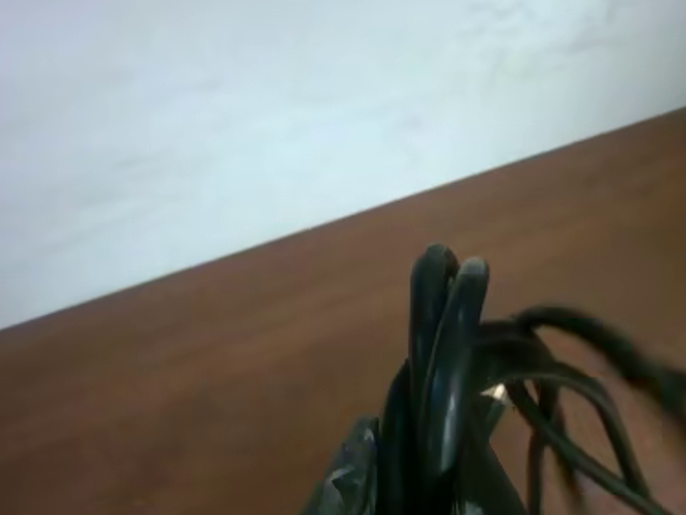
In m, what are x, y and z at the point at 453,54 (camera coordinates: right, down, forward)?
(0.107, -0.197, 0.564)

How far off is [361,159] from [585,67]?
0.268m

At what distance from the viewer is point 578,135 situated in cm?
68.7

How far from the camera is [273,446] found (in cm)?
51.0

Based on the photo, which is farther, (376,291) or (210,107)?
(376,291)

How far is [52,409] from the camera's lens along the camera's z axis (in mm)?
573

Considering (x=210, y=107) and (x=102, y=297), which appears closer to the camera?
(x=210, y=107)

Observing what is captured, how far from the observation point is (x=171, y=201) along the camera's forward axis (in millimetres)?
596

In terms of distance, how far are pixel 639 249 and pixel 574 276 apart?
7.8cm

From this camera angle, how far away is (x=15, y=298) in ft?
2.055

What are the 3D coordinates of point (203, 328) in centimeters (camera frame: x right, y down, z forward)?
(-13.2, 6.8, 60.4)

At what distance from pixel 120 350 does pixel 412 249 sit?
300mm

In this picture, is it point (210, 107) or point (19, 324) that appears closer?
point (210, 107)

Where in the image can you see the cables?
(433, 320)

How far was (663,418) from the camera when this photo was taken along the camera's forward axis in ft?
1.507

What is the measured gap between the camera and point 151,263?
64.4 cm

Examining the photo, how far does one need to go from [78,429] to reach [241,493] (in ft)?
0.547

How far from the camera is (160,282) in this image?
0.654 m
